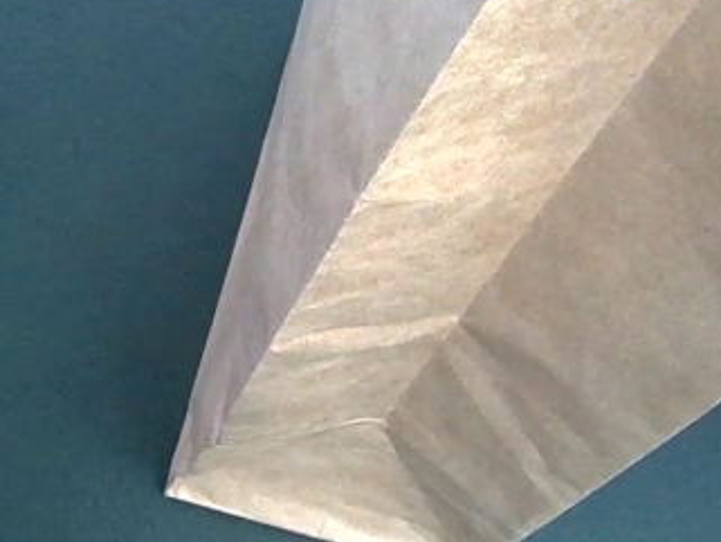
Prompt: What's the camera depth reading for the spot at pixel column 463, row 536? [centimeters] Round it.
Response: 30

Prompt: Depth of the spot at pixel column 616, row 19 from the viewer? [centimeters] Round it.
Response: 16

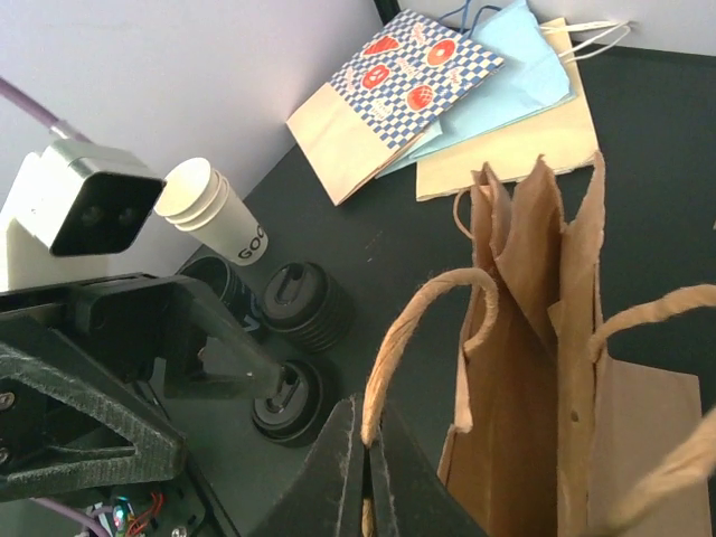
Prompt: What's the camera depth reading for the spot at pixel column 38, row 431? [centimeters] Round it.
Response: 16

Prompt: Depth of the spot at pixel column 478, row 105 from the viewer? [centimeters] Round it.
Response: 57

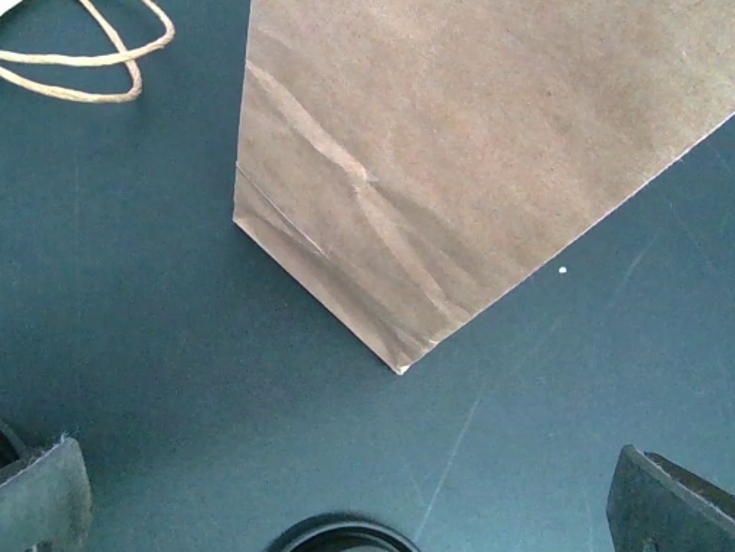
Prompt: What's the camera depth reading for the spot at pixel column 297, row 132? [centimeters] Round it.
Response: 20

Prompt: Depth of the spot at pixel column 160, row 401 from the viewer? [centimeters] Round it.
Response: 26

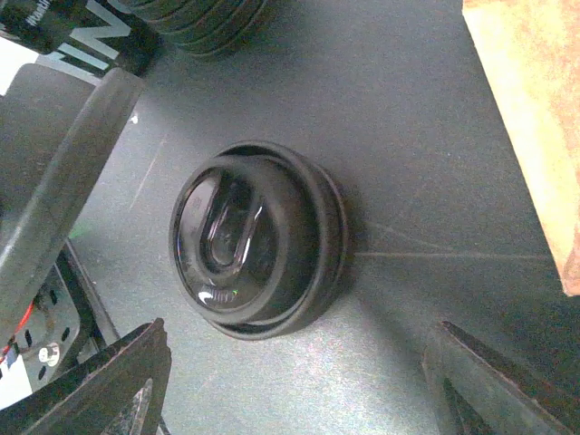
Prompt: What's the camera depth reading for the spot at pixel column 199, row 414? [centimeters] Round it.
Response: 18

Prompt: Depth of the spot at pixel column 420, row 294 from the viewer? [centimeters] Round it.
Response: 13

